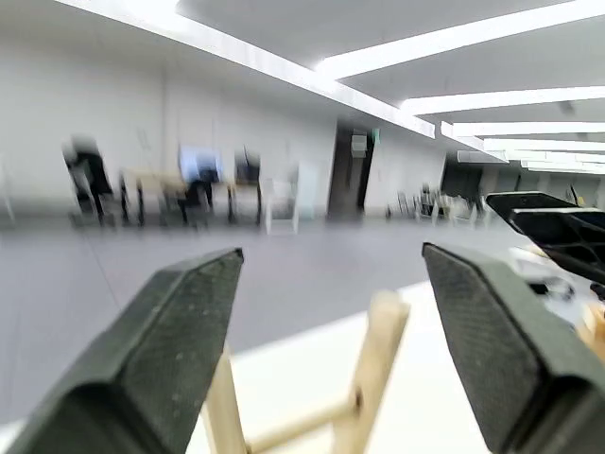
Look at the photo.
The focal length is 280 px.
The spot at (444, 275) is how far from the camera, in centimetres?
8 centimetres.
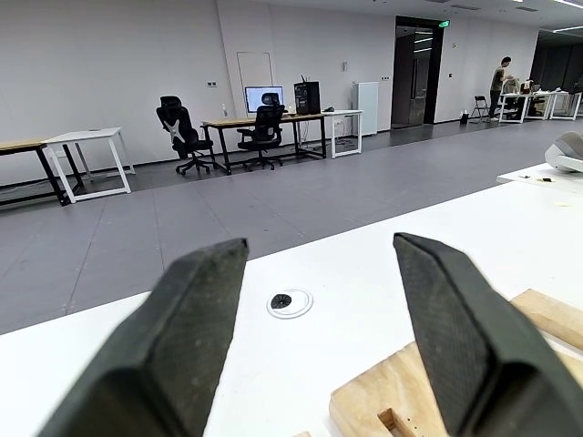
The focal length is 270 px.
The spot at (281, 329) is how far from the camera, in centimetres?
34 centimetres.
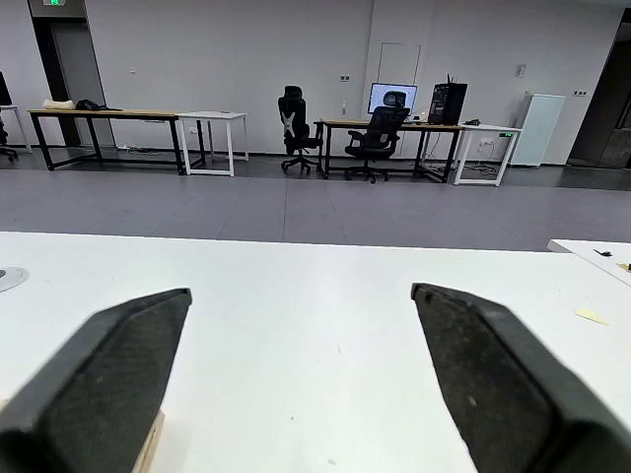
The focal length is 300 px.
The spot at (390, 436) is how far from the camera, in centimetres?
18 centimetres.
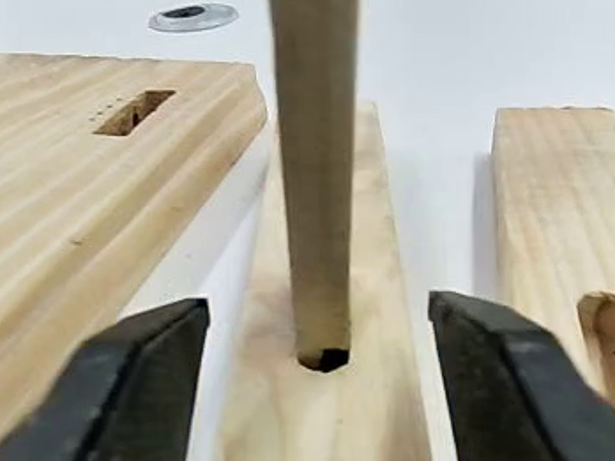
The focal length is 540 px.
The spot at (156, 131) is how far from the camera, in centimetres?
18 centimetres.
